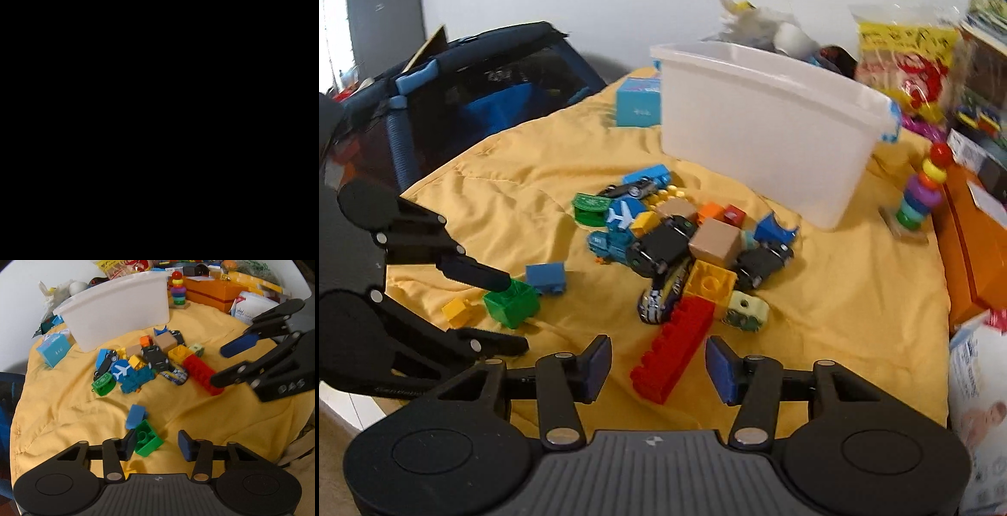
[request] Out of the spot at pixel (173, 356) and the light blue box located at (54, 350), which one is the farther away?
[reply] The light blue box located at (54, 350).
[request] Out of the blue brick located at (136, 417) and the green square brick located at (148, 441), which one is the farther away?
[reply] The blue brick.
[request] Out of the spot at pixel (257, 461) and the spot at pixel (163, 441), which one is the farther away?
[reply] The spot at pixel (163, 441).
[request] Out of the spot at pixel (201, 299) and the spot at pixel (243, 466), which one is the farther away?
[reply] The spot at pixel (201, 299).
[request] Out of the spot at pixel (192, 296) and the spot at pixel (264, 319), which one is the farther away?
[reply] The spot at pixel (192, 296).
